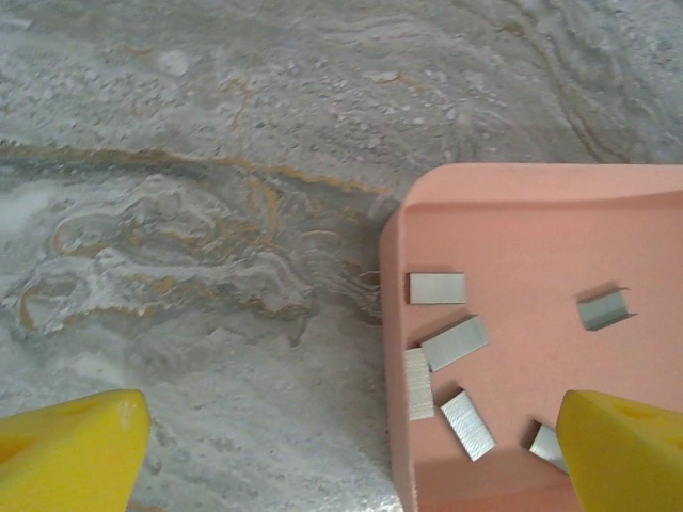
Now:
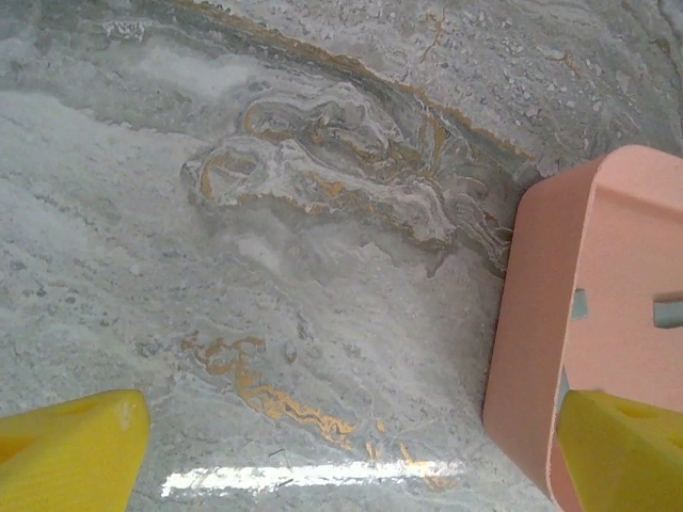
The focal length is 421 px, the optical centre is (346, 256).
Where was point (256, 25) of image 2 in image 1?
[46, 147]
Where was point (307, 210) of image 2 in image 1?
[141, 313]
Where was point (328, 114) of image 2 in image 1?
[141, 212]
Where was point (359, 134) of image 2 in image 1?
[180, 222]
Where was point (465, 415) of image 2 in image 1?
[374, 482]
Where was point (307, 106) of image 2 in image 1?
[118, 210]
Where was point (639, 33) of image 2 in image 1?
[482, 25]
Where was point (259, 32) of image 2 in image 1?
[51, 153]
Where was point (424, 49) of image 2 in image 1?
[233, 116]
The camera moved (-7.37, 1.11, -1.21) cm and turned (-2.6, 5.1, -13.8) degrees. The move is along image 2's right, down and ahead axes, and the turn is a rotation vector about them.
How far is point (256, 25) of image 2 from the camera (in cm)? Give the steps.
Same point in image 1: (46, 147)
Lens distortion: small
Corrected for the turn = (46, 147) rotated by (2.6, -5.1, 13.8) degrees = (21, 39)
Parallax in x = 21 - 256 = -235 px
Pixels from centre = 21 - 346 = -325 px
Depth = (focal length × move right - pixels from centre × move ahead) / parallax = (421 × (-7.37) - (-325) × (-1.21)) / (-235) = (-3102.77 - 393.25) / (-235) = -3496.02 / (-235) = 14.9 cm
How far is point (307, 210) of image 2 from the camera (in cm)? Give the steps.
Same point in image 1: (141, 313)
Lens distortion: small
Corrected for the turn = (141, 313) rotated by (2.6, -5.1, 13.8) degrees = (87, 239)
Parallax in x = 87 - 307 = -220 px
Pixels from centre = 87 - 346 = -259 px
Depth = (focal length × move right - pixels from centre × move ahead) / parallax = (421 × (-7.37) - (-259) × (-1.21)) / (-220) = (-3102.77 - 313.39) / (-220) = -3416.16 / (-220) = 15.5 cm
